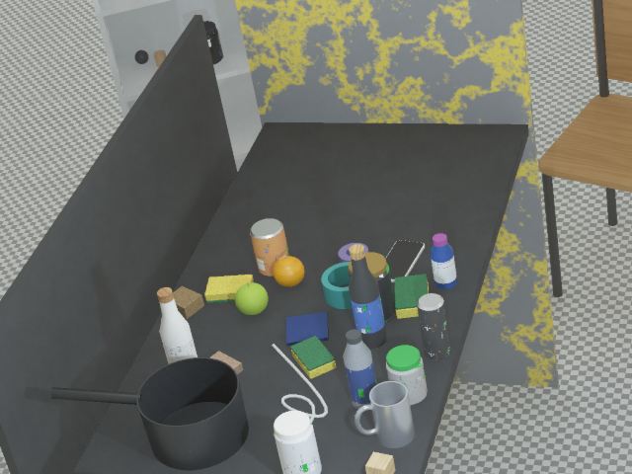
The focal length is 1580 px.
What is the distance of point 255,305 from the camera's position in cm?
334.4

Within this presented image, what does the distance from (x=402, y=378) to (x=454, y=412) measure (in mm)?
1300

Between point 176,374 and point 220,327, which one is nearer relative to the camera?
point 176,374

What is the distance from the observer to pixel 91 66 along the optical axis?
628.7 cm

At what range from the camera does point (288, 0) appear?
12.477 feet

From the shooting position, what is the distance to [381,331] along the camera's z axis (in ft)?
10.540

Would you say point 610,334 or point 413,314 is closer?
point 413,314

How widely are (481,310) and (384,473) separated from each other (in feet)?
4.554

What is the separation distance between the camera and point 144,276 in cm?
364.0

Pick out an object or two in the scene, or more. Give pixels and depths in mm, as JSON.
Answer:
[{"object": "cube", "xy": [380, 464], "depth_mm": 2888}, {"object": "tile", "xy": [306, 328], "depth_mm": 3302}]

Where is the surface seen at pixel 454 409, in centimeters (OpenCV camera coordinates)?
(37.6, 46.7, 429.6)

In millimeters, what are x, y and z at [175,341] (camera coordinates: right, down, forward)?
(-279, 206, 3137)

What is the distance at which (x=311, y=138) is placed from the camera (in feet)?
12.909

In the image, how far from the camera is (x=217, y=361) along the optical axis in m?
3.091

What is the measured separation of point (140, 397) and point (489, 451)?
137.1cm

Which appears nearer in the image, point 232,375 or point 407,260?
point 232,375

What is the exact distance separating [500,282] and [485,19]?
30.62 inches

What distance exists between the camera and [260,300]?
3346 mm
